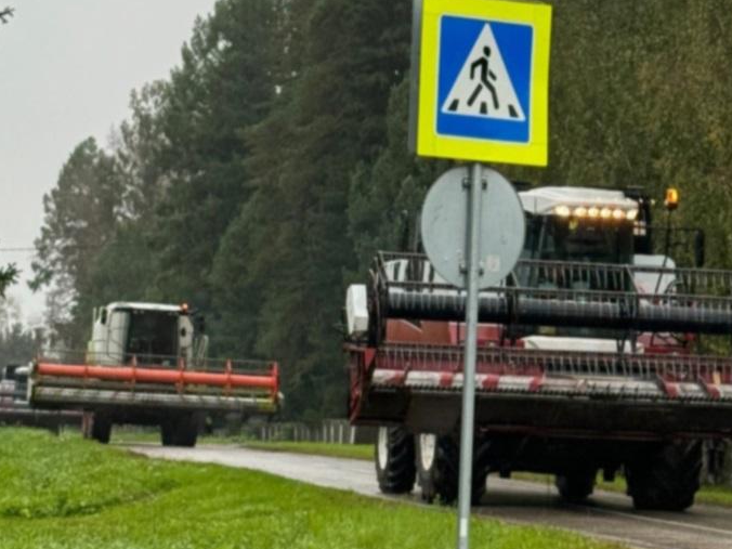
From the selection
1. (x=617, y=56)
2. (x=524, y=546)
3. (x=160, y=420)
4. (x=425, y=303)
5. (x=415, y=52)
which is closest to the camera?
(x=415, y=52)

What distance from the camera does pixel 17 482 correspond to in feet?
112

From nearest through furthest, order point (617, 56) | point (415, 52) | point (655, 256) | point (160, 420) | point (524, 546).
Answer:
1. point (415, 52)
2. point (524, 546)
3. point (655, 256)
4. point (617, 56)
5. point (160, 420)

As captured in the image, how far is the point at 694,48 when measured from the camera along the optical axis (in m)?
34.8

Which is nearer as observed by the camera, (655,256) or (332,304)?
(655,256)

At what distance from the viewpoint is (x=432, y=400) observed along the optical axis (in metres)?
21.0

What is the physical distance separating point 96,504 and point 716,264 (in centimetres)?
1196

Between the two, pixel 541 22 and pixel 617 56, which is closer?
pixel 541 22

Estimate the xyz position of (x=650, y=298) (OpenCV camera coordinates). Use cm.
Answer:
(305, 26, 2249)

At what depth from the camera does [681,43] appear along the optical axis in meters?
36.2

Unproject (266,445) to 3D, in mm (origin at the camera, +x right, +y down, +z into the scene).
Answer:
(-3063, 5289, 64761)

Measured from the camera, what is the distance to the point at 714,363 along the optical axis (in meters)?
22.4

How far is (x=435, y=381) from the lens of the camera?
20967mm

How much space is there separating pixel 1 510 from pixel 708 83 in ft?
44.3

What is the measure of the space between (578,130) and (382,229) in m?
30.0

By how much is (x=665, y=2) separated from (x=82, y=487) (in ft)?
52.2

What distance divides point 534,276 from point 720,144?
1011 centimetres

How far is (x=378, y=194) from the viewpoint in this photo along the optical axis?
240ft

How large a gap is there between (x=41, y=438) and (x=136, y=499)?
2304cm

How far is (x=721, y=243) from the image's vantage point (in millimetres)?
34575

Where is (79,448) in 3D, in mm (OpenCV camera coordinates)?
(-6002, 3653, 43876)

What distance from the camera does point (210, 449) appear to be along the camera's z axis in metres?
53.7

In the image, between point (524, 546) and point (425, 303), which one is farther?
point (425, 303)
